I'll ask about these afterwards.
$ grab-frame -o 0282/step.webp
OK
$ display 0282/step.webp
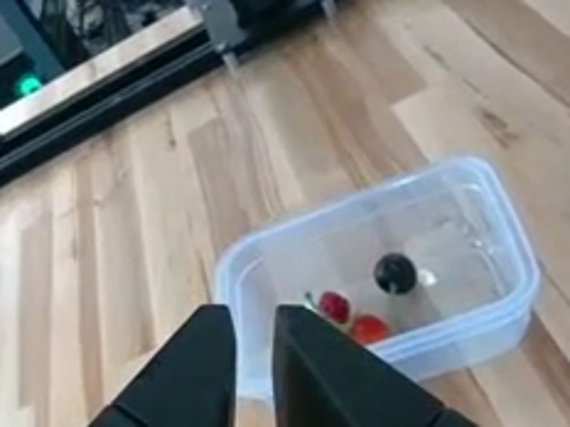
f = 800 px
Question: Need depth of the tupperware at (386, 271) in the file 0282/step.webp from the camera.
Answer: 482 mm

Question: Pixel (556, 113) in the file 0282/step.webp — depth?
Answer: 544 mm

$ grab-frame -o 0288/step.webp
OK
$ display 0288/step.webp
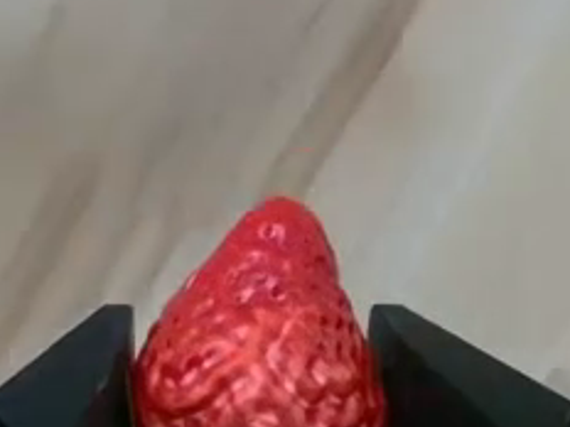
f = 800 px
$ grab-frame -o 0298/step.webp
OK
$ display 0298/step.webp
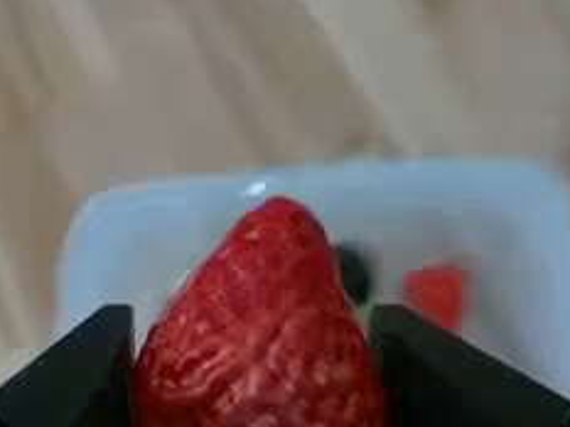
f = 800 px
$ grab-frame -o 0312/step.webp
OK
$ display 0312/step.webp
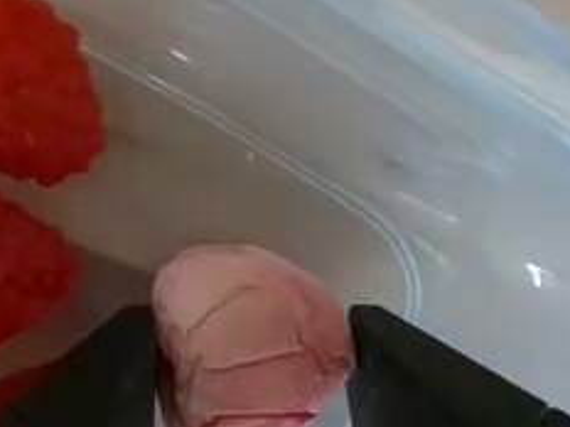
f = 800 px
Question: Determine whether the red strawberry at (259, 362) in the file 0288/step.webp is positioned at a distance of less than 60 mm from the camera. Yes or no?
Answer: No

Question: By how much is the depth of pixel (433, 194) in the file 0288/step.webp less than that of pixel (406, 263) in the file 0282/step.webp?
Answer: 291 mm

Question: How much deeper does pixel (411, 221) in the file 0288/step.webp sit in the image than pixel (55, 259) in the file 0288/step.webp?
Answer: 32 mm

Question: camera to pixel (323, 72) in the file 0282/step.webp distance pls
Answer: 704 mm

